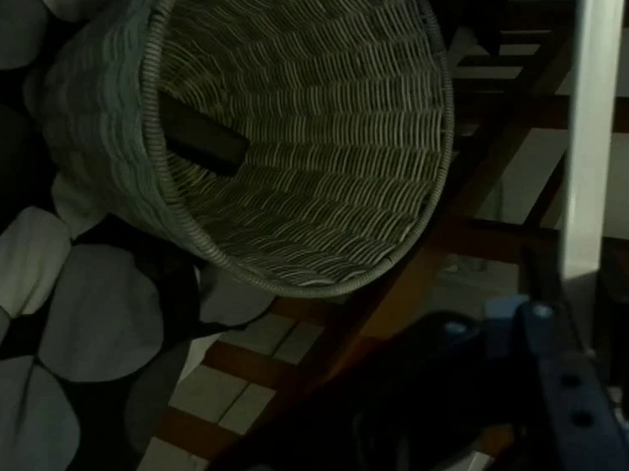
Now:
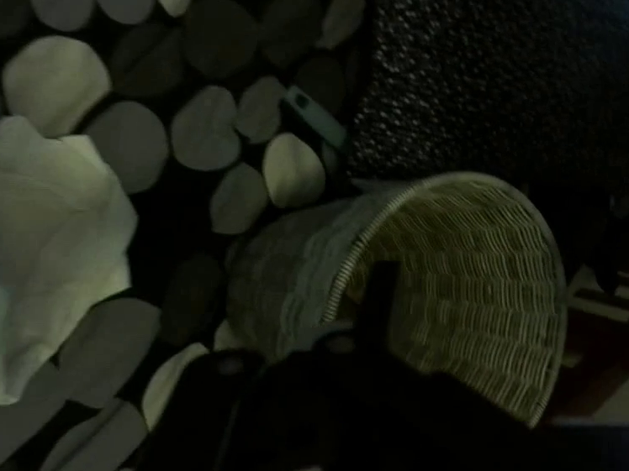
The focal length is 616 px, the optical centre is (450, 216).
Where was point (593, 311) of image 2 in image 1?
[481, 76]
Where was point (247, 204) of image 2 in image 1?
[20, 24]
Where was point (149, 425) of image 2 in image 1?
[9, 309]
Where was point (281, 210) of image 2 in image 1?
[73, 24]
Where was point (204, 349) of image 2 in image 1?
[44, 212]
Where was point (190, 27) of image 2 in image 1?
out of view
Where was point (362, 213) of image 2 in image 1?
out of view
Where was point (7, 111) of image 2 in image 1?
out of view
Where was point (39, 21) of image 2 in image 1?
out of view
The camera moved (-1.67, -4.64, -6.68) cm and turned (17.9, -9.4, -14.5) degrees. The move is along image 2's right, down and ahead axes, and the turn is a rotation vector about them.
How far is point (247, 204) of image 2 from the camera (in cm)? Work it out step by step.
In image 1: (20, 24)
Lens distortion: small
With the camera's turn undone = (20, 24) rotated by (-17.9, 9.4, 14.5) degrees = (205, 154)
Disparity in y = 154 - 204 = -50 px
Pixels from centre = 154 - 216 = -62 px
Depth = (focal length · move down - pixels from centre · move ahead) / disparity = (616 · (-4.64) - (-62) · (-6.68)) / (-50) = (-2858.24 - 414.16) / (-50) = -3272.4 / (-50) = 65.4 cm
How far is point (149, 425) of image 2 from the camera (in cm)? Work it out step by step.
In image 1: (9, 309)
Lens distortion: small
With the camera's turn undone = (9, 309) rotated by (-17.9, 9.4, 14.5) degrees = (91, 397)
Disparity in x = 91 - 149 = -58 px
Pixels from centre = 91 - 450 = -359 px
Depth = (focal length · move right - pixels from centre · move ahead) / disparity = (616 · (-1.67) - (-359) · (-6.68)) / (-58) = (-1028.72 - 2398.12) / (-58) = -3426.84 / (-58) = 59.1 cm
